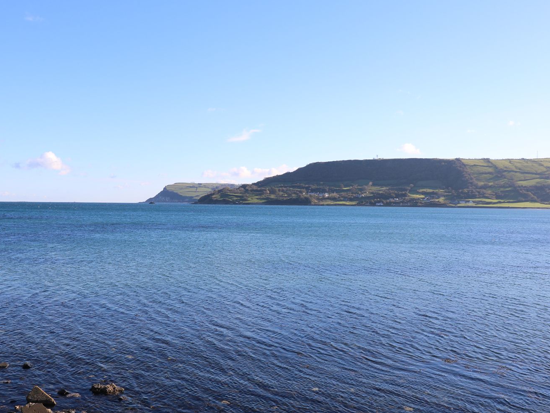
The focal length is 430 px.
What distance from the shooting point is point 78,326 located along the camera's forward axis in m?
25.1

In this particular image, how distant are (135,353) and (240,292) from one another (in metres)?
15.3

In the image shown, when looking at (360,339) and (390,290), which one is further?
(390,290)

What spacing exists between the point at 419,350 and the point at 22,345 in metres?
20.5

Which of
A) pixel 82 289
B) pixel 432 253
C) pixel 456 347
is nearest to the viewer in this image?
pixel 456 347

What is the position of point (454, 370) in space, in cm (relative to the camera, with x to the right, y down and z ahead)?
(824, 755, 1999)

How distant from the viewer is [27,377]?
17.8m

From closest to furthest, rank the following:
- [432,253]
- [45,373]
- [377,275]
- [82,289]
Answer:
[45,373], [82,289], [377,275], [432,253]

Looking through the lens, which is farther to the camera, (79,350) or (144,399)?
(79,350)

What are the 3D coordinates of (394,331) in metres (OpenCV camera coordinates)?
(7.02, 7.37, 25.60)

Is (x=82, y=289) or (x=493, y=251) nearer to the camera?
(x=82, y=289)

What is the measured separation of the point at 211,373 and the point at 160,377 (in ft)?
7.26

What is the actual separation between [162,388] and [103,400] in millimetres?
2298

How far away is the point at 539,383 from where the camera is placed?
18.9m

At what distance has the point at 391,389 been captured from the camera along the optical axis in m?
17.7

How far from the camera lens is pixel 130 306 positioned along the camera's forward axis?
98.7ft

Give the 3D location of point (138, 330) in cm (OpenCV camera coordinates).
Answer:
(-793, 718, 2465)

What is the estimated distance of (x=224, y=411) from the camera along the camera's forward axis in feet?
51.2

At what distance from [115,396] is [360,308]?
18.9 meters

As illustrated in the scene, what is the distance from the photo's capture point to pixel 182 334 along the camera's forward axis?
24148 mm

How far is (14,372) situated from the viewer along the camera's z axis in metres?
18.3

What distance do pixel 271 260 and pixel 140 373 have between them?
36.9 m

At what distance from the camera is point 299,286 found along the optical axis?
38.7 m
